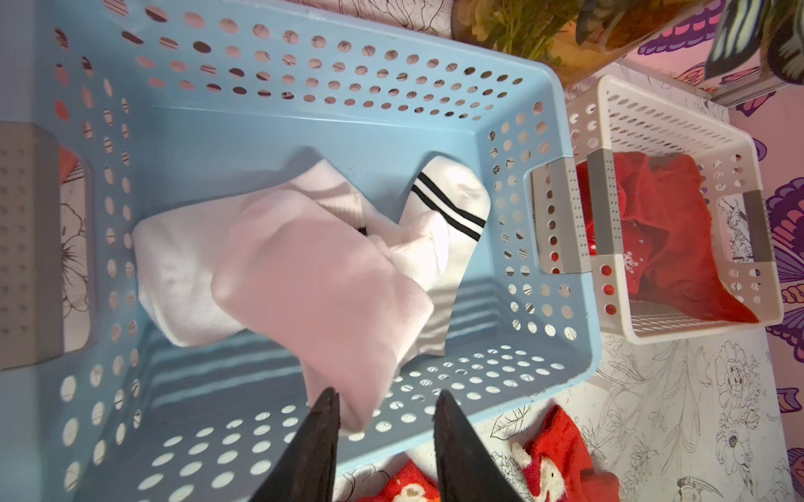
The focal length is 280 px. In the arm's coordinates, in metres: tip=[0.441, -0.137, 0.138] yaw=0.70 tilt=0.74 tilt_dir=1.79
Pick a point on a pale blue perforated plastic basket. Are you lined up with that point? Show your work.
Pale blue perforated plastic basket: pixel (270, 130)
Where the gripper would land if lowered vertically: (377, 395)
Error right in the image: about -0.045 m
Error up in the image: about 0.148 m
Image right, in the arm's axes = (cos(yaw), sin(yaw)) = (cos(0.70), sin(0.70)) = (0.765, 0.644)
Image up, in the arm's axes = (-sin(yaw), cos(yaw)) = (-0.644, 0.765)
Move = error right * image right + error up * image up = -0.045 * (0.765, 0.644) + 0.148 * (-0.644, 0.765) = (-0.130, 0.084) m
Target = tip + move = (0.441, -0.137) + (-0.130, 0.084) = (0.311, -0.053) m
Length of the move = sqrt((-0.130)^2 + 0.084^2) = 0.155 m
Lined up (within 0.02 m)? 0.155 >= 0.02, so no
